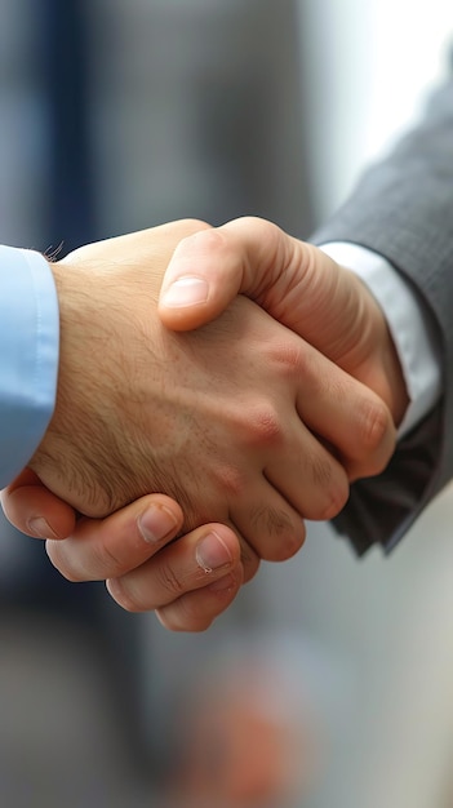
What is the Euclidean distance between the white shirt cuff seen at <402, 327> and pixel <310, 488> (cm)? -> 8.7
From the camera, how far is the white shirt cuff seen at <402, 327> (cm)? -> 63.5
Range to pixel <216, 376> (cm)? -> 56.0
